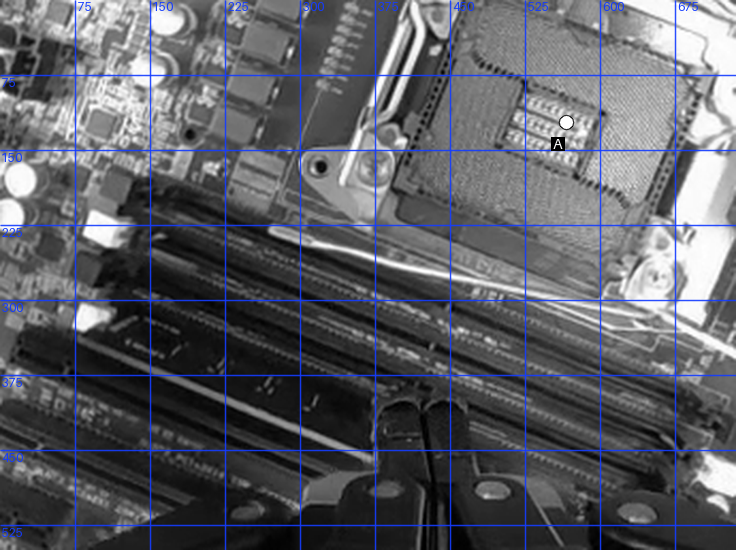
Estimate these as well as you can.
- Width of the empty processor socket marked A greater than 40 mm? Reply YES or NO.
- YES.
